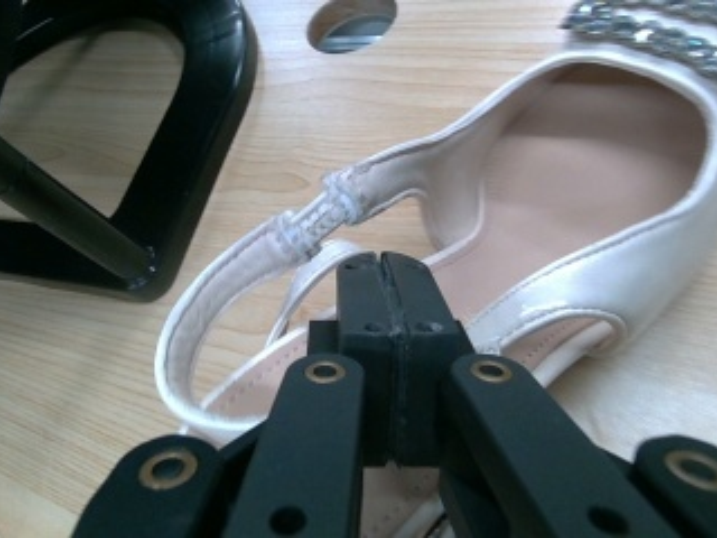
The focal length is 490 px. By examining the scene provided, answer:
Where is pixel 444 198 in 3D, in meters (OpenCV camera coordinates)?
(0.029, -0.024, 0.166)

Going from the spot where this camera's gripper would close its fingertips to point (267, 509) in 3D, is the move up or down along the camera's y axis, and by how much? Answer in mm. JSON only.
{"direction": "down", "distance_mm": 18}

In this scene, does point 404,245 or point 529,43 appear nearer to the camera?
point 404,245

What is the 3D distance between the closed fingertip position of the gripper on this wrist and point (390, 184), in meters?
0.042

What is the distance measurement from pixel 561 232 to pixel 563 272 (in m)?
0.065

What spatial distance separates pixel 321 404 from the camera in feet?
0.214

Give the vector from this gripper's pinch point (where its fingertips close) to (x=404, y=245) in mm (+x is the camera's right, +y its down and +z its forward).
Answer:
(13, -15, 75)

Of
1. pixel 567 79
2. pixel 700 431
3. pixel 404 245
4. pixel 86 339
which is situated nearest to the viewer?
pixel 700 431

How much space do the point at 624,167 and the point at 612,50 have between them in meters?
0.036

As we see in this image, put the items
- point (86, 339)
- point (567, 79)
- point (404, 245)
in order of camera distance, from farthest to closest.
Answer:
point (86, 339)
point (404, 245)
point (567, 79)

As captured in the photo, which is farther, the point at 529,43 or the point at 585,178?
the point at 529,43

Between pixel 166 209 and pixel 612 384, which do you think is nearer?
pixel 612 384

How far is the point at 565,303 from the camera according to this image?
0.104 m

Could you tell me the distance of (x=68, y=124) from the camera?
0.288 metres

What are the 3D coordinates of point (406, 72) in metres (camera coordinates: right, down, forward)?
(0.022, -0.092, 0.229)

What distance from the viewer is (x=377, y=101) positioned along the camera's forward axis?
0.225 m

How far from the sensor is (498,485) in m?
0.059

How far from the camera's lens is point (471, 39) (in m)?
0.228

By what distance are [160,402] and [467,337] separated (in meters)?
0.145

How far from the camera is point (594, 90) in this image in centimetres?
15.5

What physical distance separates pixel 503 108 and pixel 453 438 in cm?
11.9

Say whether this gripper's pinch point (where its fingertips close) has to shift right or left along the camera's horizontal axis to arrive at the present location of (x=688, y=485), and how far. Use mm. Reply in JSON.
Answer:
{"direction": "right", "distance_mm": 32}

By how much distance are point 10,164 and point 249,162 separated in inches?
4.10

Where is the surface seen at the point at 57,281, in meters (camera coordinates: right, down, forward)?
(-0.138, 0.006, 0.217)

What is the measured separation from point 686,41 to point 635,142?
0.030 metres

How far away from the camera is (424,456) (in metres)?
0.083

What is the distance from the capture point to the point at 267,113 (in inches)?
9.58
